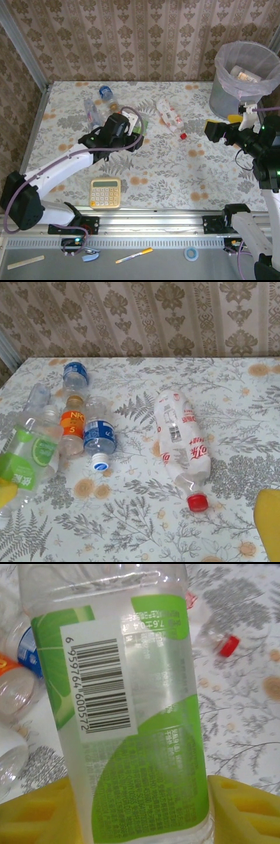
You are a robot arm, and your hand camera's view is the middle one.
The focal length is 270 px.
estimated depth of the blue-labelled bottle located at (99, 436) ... 53 cm
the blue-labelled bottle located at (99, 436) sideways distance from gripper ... Left 3 cm
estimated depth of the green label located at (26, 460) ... 35 cm
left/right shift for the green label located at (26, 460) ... Left 11 cm
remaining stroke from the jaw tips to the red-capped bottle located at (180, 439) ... 35 cm
